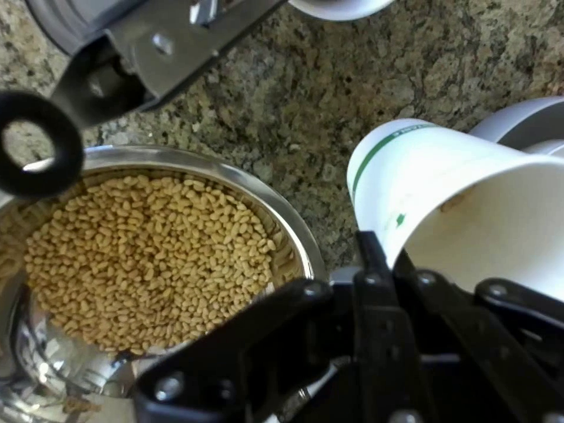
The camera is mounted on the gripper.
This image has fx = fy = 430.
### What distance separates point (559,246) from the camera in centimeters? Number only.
17.6

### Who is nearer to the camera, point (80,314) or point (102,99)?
point (102,99)

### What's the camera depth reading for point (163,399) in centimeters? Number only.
8.2

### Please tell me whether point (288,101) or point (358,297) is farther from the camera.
point (288,101)

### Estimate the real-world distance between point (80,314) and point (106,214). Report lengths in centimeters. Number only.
8.9

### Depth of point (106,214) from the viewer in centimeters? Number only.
30.4

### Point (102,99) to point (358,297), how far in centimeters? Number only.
8.6

